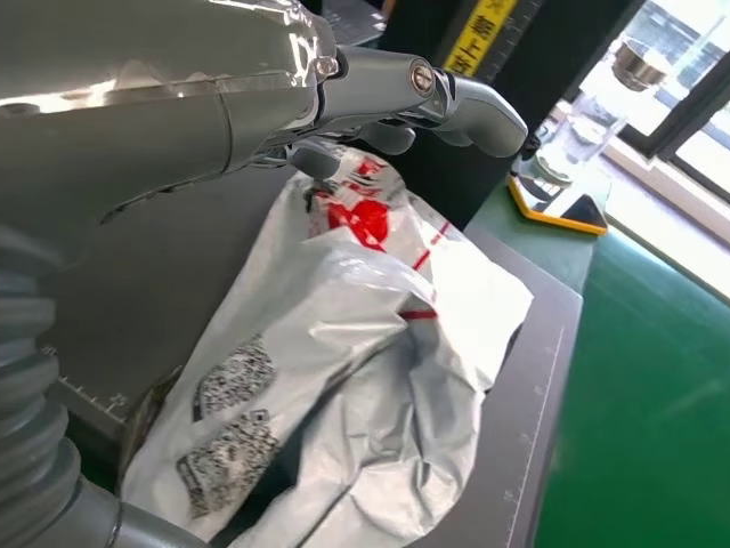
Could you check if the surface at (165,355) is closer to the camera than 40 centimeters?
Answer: yes
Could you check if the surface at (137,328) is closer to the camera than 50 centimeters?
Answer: yes
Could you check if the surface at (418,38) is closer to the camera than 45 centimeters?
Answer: yes
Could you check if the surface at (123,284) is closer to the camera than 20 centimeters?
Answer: no
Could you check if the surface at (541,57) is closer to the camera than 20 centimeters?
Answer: no
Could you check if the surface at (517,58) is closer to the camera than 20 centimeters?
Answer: no
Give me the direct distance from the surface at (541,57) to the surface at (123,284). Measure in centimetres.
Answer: about 28.8 centimeters
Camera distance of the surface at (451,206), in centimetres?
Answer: about 40.2 centimeters
